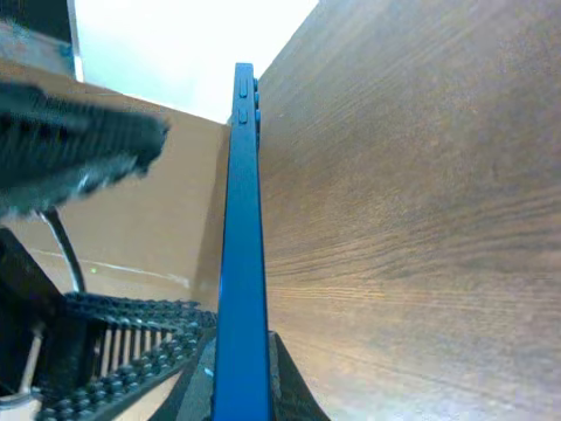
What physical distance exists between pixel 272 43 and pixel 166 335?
2.025 ft

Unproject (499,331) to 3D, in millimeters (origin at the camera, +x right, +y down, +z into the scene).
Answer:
(111, 62, 202)

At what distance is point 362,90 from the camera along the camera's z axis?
391 millimetres

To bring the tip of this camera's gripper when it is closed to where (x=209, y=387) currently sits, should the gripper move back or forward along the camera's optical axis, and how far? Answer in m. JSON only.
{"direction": "back", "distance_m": 0.032}

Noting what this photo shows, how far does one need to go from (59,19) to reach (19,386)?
2.919 ft

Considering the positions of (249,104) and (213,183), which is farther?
(213,183)

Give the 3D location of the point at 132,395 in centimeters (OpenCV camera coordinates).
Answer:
(-5.5, 7.0, 13.8)

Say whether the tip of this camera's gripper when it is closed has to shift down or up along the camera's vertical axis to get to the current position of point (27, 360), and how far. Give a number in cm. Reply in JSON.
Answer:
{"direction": "down", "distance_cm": 2.7}

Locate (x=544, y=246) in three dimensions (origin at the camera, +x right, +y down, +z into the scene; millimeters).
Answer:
(128, 17, 194)

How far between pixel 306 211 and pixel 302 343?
0.471ft

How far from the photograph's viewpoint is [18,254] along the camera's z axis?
5.66 inches

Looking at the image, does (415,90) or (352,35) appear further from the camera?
(352,35)

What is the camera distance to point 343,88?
433 millimetres

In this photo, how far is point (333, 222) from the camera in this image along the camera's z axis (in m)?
0.375

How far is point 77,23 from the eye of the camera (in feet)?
2.259

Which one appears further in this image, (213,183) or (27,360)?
(213,183)

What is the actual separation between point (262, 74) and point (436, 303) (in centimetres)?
63.6

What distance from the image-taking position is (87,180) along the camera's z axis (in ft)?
0.256

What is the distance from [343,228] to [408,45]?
17.1cm

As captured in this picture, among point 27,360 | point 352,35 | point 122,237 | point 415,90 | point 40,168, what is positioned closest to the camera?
point 40,168

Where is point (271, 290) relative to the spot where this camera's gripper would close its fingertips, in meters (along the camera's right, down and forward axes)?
(-0.004, 0.063, 0.370)

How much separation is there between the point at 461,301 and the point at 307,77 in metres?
0.400

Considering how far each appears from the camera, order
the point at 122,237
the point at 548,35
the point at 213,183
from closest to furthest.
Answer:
the point at 548,35, the point at 122,237, the point at 213,183

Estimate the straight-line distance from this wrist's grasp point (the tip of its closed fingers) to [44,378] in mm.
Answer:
104

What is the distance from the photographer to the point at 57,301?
0.549ft

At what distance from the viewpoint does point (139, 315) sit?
0.161 metres

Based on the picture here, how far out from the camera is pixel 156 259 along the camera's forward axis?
32.45 inches
